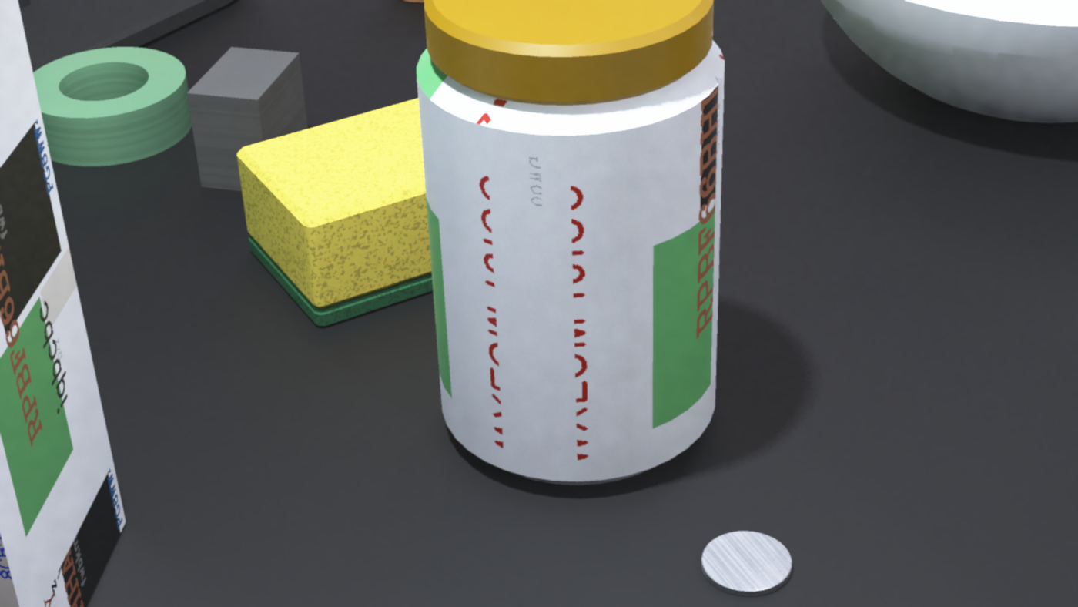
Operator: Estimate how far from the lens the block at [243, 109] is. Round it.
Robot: 58 cm.
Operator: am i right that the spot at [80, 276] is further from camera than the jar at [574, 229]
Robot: Yes.
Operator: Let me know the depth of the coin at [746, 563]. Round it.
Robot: 43 cm.
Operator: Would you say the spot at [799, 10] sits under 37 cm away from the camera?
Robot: No.
